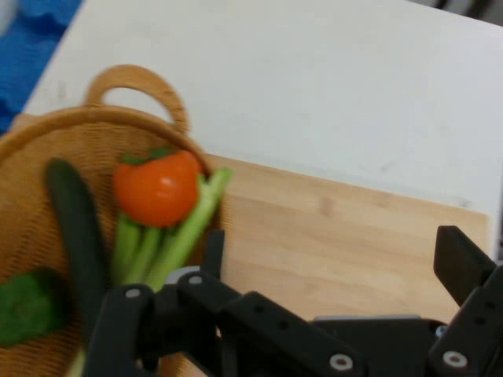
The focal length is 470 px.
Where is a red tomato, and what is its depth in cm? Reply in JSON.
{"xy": [157, 187], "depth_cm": 43.8}
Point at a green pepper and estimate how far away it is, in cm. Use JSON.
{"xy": [27, 306], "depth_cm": 41.1}
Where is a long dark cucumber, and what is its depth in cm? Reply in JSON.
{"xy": [78, 228], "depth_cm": 45.7}
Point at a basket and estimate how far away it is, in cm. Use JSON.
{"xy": [46, 133], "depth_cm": 49.8}
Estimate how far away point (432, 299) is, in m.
0.517
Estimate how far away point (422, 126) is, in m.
0.606
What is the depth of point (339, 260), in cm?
52.6
